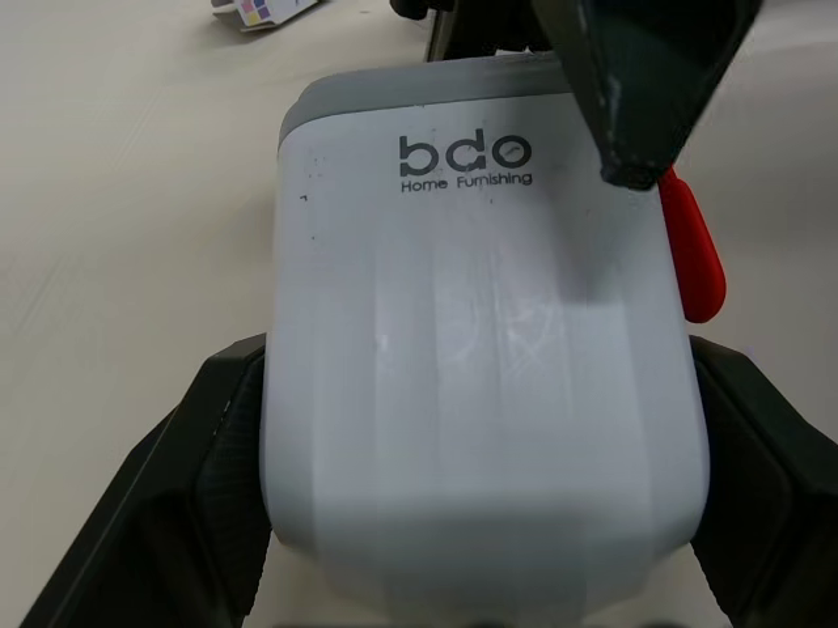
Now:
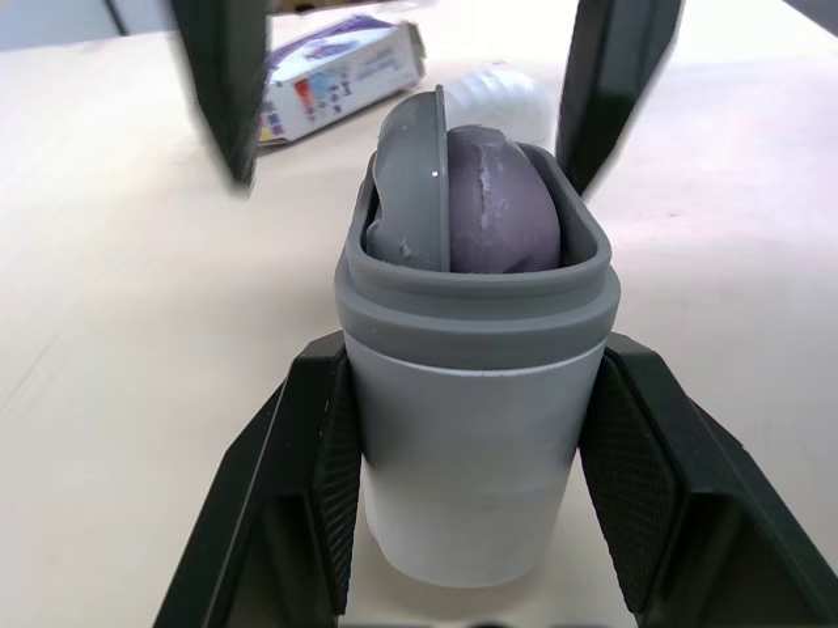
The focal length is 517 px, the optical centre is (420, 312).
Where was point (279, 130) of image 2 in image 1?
[265, 12]
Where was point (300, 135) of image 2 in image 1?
[286, 17]
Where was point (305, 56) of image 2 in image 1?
out of view
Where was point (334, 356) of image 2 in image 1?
on the gripper
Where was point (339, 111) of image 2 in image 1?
out of view
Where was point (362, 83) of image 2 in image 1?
out of view
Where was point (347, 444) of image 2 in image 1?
on the gripper
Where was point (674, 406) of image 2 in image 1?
on the gripper
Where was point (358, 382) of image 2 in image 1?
on the gripper
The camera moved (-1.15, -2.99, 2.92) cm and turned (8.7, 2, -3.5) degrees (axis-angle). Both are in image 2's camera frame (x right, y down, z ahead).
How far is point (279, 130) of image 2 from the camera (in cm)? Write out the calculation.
Same point in image 1: (265, 12)
Lens distortion: small
With the camera's turn undone = (265, 12) rotated by (-8.7, -2, 3.5) degrees = (272, 98)
Shift in y = 98 - 130 = -32 px
Pixels from centre = 98 - 312 = -214 px
Depth = (focal length · move down - pixels from centre · move ahead) / shift = (517 · (-2.99) - (-214) · 2.92) / (-32) = (-1545.83 - (-624.88)) / (-32) = -920.95 / (-32) = 28.8 cm
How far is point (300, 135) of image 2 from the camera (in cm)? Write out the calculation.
Same point in image 1: (286, 17)
Lens distortion: small
With the camera's turn undone = (286, 17) rotated by (-8.7, -2, 3.5) degrees = (292, 104)
Shift in y = 104 - 135 = -31 px
Pixels from centre = 104 - 312 = -208 px
Depth = (focal length · move down - pixels from centre · move ahead) / shift = (517 · (-2.99) - (-208) · 2.92) / (-31) = (-1545.83 - (-607.36)) / (-31) = -938.47 / (-31) = 30.3 cm
